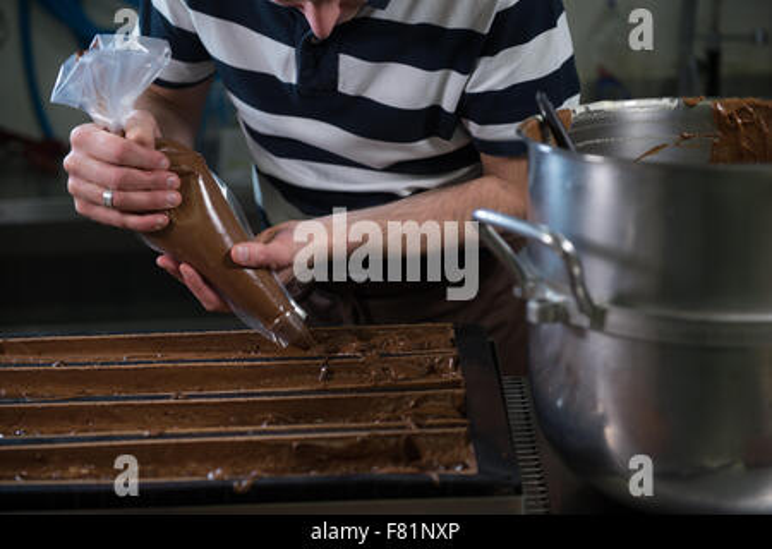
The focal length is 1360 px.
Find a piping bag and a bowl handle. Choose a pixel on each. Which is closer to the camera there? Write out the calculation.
Piping bag: pixel (199, 189), depth ≈ 121.6 cm
Bowl handle: pixel (530, 280), depth ≈ 98.1 cm
Depths: 98.1 < 121.6
Closer to the camera: bowl handle
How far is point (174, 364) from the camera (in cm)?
116.9
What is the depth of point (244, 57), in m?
1.47
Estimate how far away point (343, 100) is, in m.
1.43
